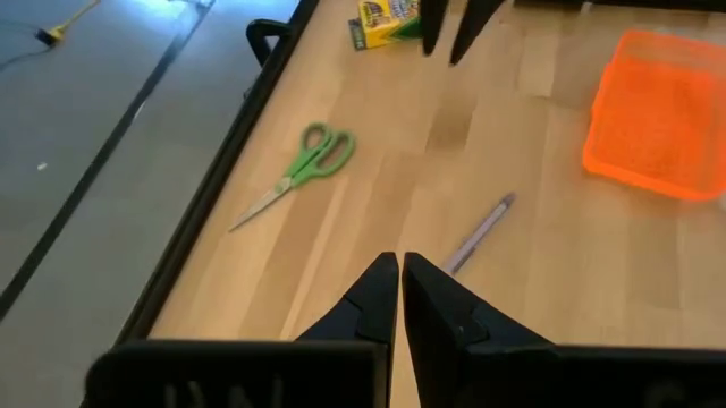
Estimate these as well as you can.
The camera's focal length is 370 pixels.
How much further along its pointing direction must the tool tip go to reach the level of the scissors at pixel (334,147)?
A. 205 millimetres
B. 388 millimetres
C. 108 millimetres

B.

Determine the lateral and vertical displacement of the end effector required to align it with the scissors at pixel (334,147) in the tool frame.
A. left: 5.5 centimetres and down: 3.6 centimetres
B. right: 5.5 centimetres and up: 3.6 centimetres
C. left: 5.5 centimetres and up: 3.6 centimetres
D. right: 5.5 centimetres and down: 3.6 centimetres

A.

